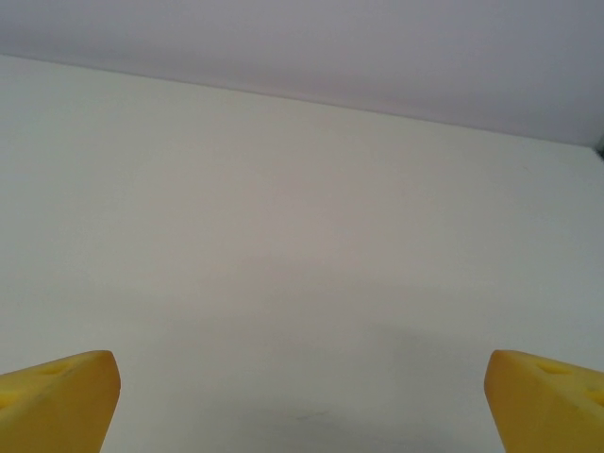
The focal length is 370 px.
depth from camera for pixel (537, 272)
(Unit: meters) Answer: 0.258
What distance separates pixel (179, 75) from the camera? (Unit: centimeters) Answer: 51.4
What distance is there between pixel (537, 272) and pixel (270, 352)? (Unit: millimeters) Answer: 195
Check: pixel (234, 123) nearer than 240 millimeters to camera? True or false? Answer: False
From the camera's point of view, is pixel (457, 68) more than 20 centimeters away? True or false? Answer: True
